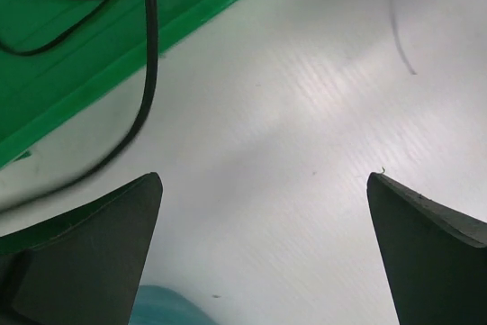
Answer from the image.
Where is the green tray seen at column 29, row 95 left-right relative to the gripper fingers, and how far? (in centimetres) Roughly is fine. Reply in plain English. Seen from the wrist camera, the green tray is offset from the fingertips by 18cm to the left.
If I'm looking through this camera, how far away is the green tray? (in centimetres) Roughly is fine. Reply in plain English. From where the picture was taken, the green tray is about 26cm away.
